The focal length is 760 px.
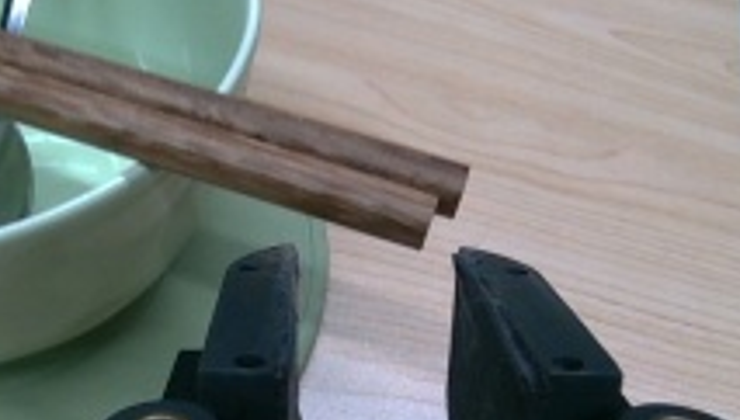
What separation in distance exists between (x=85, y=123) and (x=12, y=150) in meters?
0.053

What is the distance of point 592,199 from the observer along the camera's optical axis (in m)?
0.216

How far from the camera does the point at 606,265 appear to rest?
0.660 feet

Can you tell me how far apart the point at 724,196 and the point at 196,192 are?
0.161m

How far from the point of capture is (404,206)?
103 mm

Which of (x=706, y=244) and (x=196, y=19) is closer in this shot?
(x=196, y=19)

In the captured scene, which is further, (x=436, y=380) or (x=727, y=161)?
(x=727, y=161)

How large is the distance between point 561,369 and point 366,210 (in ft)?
0.132

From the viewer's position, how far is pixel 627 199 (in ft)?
0.716

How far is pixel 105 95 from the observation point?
11.2 centimetres

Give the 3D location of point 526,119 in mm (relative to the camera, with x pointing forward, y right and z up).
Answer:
(235, 46, 26)

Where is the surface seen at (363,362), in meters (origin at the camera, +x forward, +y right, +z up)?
(0.170, -0.002, -0.035)

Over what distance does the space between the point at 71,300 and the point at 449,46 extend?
0.168m

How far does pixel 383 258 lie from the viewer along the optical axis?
19.1 cm

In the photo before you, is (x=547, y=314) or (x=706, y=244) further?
(x=706, y=244)

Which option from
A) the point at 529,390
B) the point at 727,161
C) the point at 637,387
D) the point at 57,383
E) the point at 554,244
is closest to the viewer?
the point at 529,390

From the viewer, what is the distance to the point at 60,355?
0.508 ft

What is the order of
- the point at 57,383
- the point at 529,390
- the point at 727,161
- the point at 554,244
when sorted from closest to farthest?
the point at 529,390
the point at 57,383
the point at 554,244
the point at 727,161

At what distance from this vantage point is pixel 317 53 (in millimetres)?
242

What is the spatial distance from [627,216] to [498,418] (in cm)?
14.3

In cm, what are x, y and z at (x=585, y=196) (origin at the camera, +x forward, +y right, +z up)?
(21.7, 6.0, 0.3)

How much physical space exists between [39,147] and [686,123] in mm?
190

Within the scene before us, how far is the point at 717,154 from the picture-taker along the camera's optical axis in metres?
0.237
